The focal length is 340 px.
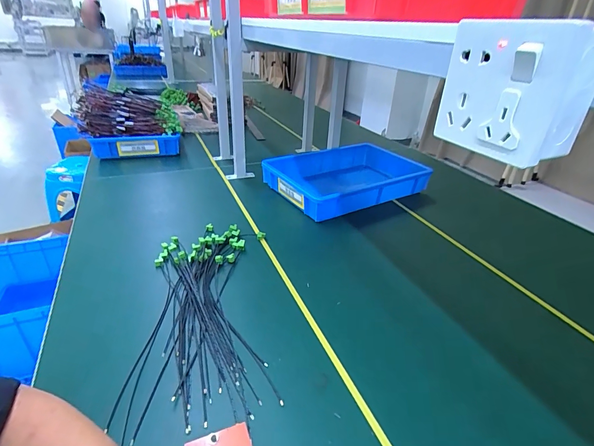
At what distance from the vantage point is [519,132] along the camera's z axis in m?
0.227

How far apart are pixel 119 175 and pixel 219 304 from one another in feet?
2.055

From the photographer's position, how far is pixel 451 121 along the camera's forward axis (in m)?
0.276

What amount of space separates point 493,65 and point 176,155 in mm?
1046

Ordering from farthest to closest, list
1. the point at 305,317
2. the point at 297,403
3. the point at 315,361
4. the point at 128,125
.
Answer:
1. the point at 128,125
2. the point at 305,317
3. the point at 315,361
4. the point at 297,403

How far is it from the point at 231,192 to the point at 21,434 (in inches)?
27.59

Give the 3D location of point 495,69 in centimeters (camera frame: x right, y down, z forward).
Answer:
(13.8, -10.7, 23.7)

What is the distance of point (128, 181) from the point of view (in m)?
0.997

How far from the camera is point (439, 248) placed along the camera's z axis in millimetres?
810

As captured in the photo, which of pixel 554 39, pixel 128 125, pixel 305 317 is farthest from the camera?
pixel 128 125

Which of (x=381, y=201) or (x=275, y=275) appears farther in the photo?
(x=381, y=201)

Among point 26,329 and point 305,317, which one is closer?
point 305,317

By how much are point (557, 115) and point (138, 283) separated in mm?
1077

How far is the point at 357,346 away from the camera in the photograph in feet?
1.811

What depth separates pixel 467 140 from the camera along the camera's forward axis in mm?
264

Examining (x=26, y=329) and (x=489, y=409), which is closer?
(x=489, y=409)

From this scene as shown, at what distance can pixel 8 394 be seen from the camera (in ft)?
1.098

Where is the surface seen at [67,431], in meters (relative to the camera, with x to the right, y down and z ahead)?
(-0.223, 0.202, 0.330)

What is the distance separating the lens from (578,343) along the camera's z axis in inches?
23.64

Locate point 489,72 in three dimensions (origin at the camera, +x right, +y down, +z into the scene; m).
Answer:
(0.137, -0.107, 0.243)

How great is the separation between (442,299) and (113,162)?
38.95 inches

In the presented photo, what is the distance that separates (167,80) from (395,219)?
1.668 metres

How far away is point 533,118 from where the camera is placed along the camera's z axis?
22.0 centimetres
